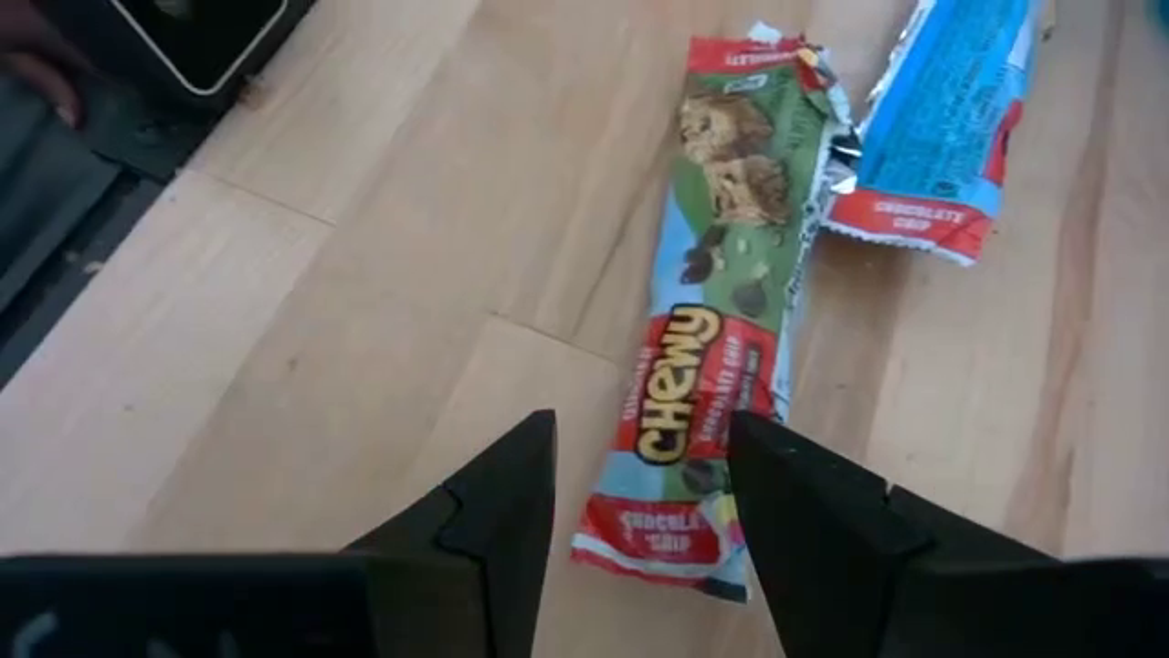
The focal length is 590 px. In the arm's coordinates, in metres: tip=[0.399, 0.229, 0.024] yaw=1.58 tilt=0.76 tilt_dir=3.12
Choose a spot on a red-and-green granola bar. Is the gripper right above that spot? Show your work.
Red-and-green granola bar: at (718, 339)
Where the gripper would land: (643, 437)
Offset right in the picture ≈ 0.014 m
Offset up in the picture ≈ 0.019 m
Picture right, in the arm's axes = (cos(yaw), sin(yaw)) = (cos(1.58), sin(1.58)) = (-0.009, 1.000)
Picture up, in the arm's axes = (-sin(yaw), cos(yaw)) = (-1.000, -0.009)
Move = offset right × picture right + offset up × picture up = 0.014 × (-0.009, 1.000) + 0.019 × (-1.000, -0.009) = (-0.019, 0.014) m
Target = tip + move = (0.399, 0.229) + (-0.019, 0.014) = (0.380, 0.243) m
Length of the move = √((-0.019)² + 0.014²) = 0.024 m
Lined up (within 0.02 m)? 0.024 ≥ 0.02, so no
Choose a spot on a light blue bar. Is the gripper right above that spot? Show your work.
Light blue bar: at (950, 110)
Where the gripper would land: (643, 437)
Offset right in the picture ≈ 0.072 m
Offset up in the picture ≈ 0.073 m
Picture right, in the arm's axes = (cos(yaw), sin(yaw)) = (cos(1.58), sin(1.58)) = (-0.009, 1.000)
Picture up, in the arm's axes = (-sin(yaw), cos(yaw)) = (-1.000, -0.009)
Move = offset right × picture right + offset up × picture up = 0.072 × (-0.009, 1.000) + 0.073 × (-1.000, -0.009) = (-0.074, 0.071) m
Target = tip + move = (0.399, 0.229) + (-0.074, 0.071) = (0.325, 0.300) m
Length of the move = √((-0.074)² + 0.071²) = 0.103 m
Lined up (within 0.02 m)? 0.103 ≥ 0.02, so no
